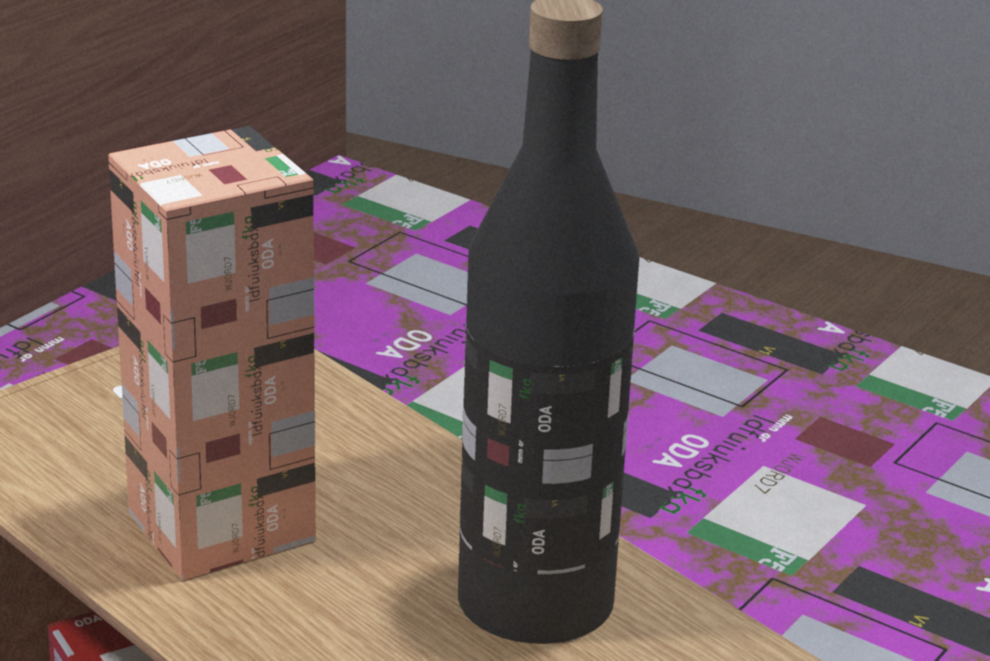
| the bottle at (548,360) camera range | 95.7cm |
| the bottle at (548,360) → the box at (216,347) length | 16.2cm |
| direct distance the spot at pixel (727,618)–the spot at pixel (595,8) | 31.2cm |
| farther target (the spot at pixel (984,599), the box at (216,347)) | The spot at pixel (984,599) |
| the spot at pixel (984,599)–the spot at pixel (39,636) distance | 67.5cm |
| nearer item, the spot at pixel (595,8) vs the spot at pixel (394,441) | The spot at pixel (595,8) |
| the spot at pixel (794,581) → the spot at pixel (384,54) length | 280.1cm |
| the spot at pixel (384,54) z distance from camera | 425.4cm |
